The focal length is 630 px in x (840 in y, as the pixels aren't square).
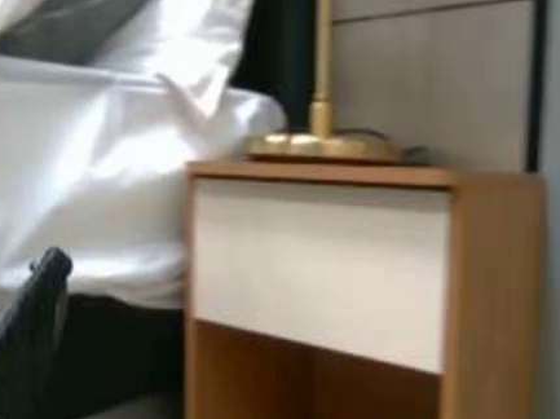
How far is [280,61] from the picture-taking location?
1.077m

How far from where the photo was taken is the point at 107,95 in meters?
0.796

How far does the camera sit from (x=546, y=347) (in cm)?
84.3

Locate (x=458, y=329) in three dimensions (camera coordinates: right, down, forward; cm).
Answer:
(17.8, 9.0, 62.1)

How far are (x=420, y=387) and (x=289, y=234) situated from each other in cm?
35.0

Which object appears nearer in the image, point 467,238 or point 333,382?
point 467,238

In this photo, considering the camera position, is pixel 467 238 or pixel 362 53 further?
pixel 362 53

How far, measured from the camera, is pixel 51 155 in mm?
727

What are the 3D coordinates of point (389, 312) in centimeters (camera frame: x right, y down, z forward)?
(11.4, 8.1, 65.4)

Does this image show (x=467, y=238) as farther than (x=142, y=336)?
No

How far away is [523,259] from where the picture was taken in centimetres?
77.9

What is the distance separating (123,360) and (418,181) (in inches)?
17.32

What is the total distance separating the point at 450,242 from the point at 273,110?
18.24 inches

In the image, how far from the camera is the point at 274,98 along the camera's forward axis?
1.079 meters

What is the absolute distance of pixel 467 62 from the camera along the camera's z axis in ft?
2.961

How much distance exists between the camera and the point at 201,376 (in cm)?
86.4

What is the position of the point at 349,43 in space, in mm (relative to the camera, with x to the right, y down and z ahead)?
(111, -196, 1031)

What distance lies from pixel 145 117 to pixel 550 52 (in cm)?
52.9

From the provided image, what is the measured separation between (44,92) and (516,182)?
55.1 cm

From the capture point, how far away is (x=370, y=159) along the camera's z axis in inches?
31.59

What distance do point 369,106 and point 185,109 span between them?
0.999 feet
